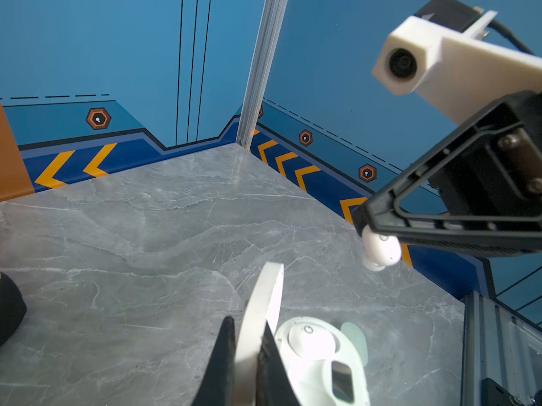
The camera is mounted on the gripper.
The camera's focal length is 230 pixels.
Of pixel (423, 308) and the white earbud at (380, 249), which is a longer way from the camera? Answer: Pixel (423, 308), by depth.
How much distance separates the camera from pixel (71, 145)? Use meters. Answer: It's 0.414 m away.
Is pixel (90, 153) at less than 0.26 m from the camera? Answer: no
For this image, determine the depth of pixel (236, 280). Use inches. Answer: That's 15.4 in.
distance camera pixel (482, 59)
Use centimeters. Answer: About 13.6 cm from the camera.
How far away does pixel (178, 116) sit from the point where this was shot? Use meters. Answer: About 0.577 m.
